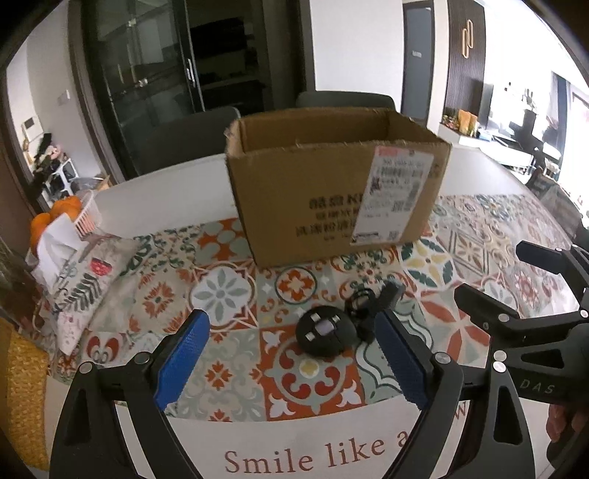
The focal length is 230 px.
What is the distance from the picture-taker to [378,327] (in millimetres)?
106

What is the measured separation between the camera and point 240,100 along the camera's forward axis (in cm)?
258.5

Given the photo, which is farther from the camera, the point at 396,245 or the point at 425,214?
the point at 396,245

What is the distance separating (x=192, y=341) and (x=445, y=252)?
339 millimetres

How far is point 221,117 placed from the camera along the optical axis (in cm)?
55.6

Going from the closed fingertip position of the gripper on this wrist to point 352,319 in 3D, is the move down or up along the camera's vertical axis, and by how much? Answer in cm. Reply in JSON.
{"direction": "down", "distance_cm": 3.5}

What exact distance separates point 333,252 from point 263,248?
3.50 inches

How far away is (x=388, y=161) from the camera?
0.634 ft

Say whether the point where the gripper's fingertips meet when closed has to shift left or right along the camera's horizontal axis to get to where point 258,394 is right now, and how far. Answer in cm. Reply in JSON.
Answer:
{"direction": "left", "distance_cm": 3.2}

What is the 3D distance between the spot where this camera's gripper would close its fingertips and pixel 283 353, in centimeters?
11.1

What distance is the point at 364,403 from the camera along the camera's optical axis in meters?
0.172

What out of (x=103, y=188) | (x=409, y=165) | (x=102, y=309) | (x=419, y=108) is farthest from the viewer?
(x=419, y=108)

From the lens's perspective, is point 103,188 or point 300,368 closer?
point 300,368

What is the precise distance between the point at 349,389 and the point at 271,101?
1687 millimetres

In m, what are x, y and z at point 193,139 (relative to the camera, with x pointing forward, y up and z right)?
(0.574, 0.333, -0.295)

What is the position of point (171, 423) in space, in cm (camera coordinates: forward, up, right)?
(15.9, -18.1, -12.6)

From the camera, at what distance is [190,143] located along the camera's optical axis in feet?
1.900

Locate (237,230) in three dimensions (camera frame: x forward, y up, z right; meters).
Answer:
(0.345, 0.031, -0.085)

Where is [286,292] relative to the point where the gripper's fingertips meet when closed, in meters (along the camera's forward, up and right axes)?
(0.135, -0.014, -0.007)

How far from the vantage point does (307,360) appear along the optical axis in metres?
0.208

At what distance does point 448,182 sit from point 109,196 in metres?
0.921

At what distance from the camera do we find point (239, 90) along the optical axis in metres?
2.475

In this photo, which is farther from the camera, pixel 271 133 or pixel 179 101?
pixel 179 101

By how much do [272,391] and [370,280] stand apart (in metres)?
0.172

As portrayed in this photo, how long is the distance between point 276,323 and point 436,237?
27.4cm

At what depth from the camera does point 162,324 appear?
0.242 meters

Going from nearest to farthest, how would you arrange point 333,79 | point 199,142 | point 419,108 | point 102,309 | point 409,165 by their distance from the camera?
1. point 409,165
2. point 102,309
3. point 199,142
4. point 333,79
5. point 419,108
